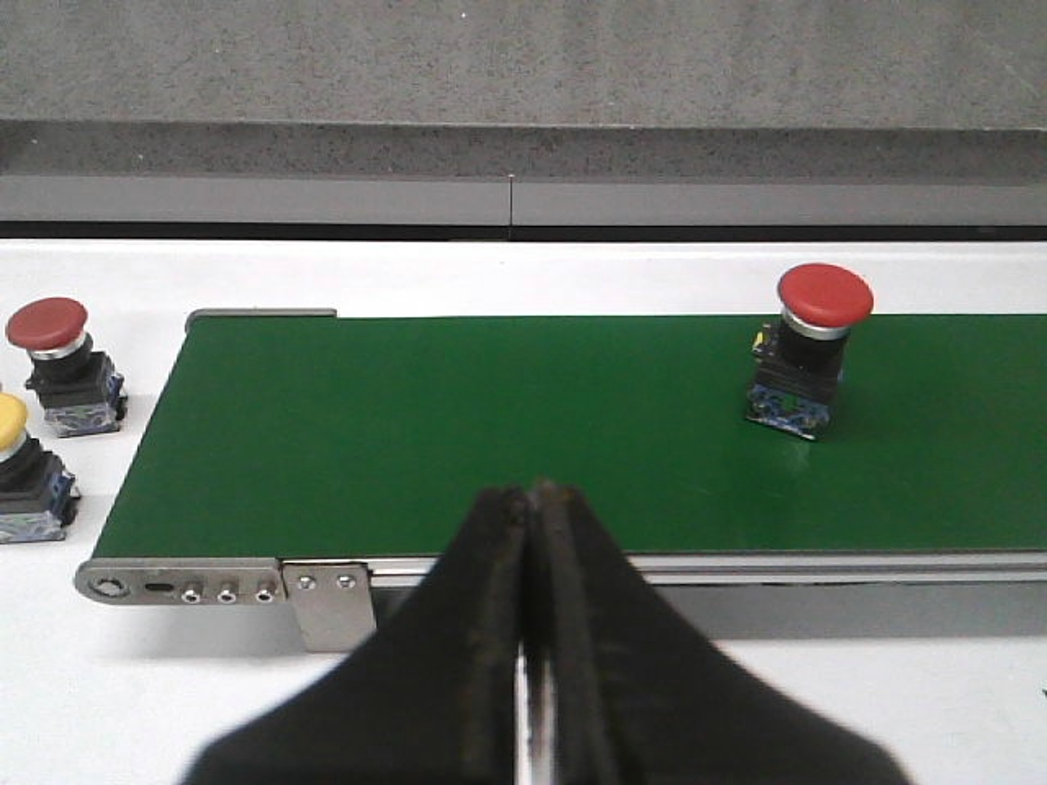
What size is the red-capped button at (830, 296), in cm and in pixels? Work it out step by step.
Actual span ≈ 4.0 cm
Edges: (779, 296), (872, 296)
Span in the image = 872 − 779 = 93 px
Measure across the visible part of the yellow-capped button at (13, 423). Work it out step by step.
Actual span ≈ 2.2 cm
Edges: (13, 396), (13, 444)
Span in the image = 444 − 396 = 48 px
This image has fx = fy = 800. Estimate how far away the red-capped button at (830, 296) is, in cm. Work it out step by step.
Distance from the camera = focal length × actual span ÷ span in the image = 800 × 4.0 ÷ 93 = 34.4 cm
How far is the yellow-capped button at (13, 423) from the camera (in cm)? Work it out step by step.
Distance from the camera = focal length × actual span ÷ span in the image = 800 × 2.2 ÷ 48 = 36.7 cm
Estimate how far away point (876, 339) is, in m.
0.41
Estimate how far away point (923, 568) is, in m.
0.32
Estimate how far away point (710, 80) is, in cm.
56.5
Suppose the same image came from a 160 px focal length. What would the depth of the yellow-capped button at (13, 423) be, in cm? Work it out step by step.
Distance from the camera = focal length × actual span ÷ span in the image = 160 × 2.2 ÷ 48 = 7.3 cm
